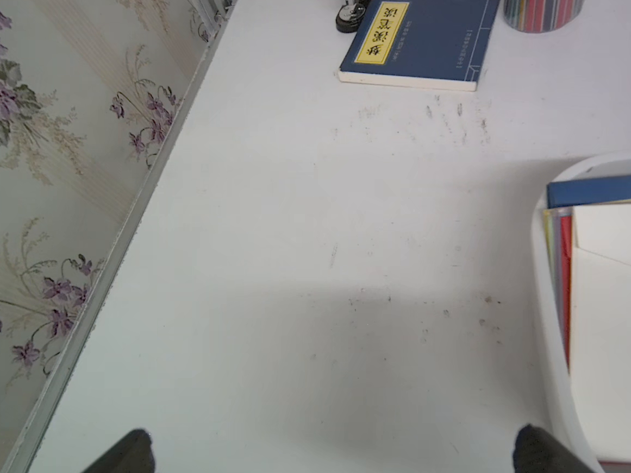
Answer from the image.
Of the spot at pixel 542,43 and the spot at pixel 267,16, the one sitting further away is the spot at pixel 267,16.
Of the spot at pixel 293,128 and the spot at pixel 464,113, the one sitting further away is the spot at pixel 293,128.
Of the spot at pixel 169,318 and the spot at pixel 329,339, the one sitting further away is the spot at pixel 169,318.
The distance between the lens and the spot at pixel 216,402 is 0.242 m.
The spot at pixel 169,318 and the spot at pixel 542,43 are 0.379 m apart.
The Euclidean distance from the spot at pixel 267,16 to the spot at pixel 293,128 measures 0.192 m.
